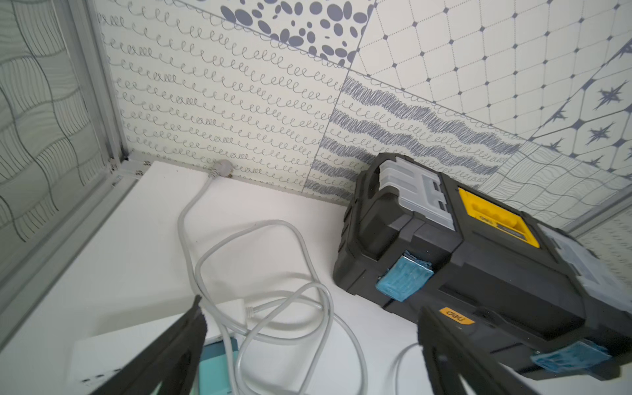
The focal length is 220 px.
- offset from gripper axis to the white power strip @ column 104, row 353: left 20cm, then down 13cm
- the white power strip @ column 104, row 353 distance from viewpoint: 21cm
